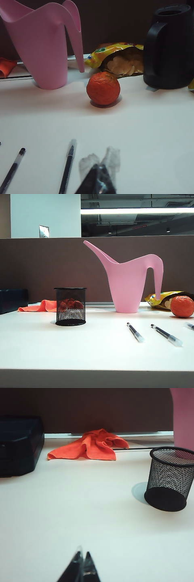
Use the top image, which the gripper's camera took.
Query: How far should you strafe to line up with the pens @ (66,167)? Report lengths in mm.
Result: left 67 mm
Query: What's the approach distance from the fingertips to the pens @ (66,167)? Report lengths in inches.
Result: about 4.5 in
